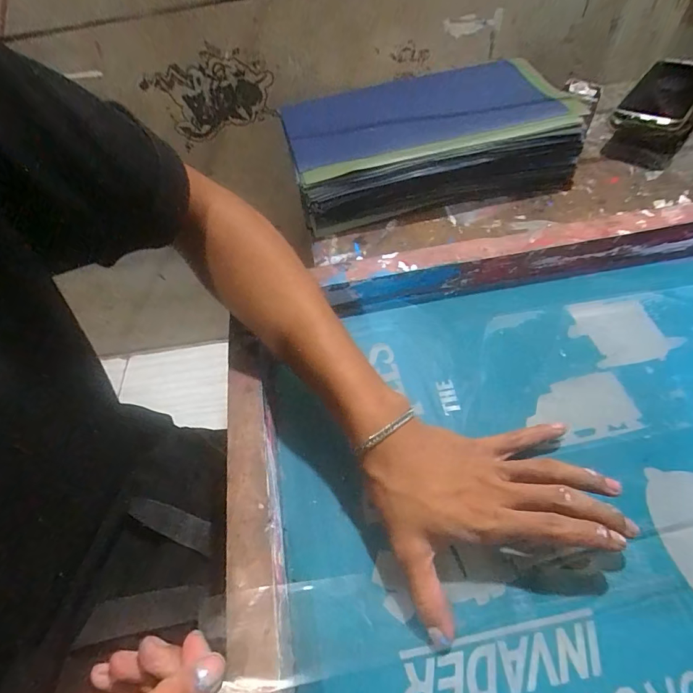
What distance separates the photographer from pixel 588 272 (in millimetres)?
430

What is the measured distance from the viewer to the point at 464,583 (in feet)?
0.879

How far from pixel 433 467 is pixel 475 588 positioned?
81mm

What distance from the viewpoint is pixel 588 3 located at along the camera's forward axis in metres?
0.710

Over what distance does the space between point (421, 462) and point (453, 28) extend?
826 mm

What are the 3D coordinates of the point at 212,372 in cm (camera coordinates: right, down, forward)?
(-41.2, 7.9, 127.0)

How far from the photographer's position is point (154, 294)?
3.864 feet

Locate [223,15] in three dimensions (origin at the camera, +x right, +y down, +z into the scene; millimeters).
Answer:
(-206, -555, 692)

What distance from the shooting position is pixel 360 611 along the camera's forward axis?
0.866 feet

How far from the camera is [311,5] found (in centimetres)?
61.4

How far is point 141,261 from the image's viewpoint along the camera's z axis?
3.567 ft

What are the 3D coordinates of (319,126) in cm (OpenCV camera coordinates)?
(-3.4, -28.0, 52.4)

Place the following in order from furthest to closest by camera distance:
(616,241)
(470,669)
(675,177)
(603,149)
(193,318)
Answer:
(193,318) > (603,149) > (675,177) > (616,241) > (470,669)

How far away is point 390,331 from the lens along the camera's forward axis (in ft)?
1.321

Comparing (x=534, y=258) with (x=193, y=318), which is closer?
(x=534, y=258)

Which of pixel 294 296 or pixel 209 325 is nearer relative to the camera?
pixel 294 296

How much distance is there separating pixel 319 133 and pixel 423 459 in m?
0.430

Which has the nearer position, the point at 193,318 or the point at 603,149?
the point at 603,149

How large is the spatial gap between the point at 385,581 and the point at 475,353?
0.205m

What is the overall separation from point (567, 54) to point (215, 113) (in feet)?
2.321

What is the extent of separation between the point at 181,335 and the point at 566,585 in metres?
1.230

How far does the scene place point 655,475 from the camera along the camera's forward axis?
0.299 metres

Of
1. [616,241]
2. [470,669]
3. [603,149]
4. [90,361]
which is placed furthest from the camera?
[603,149]
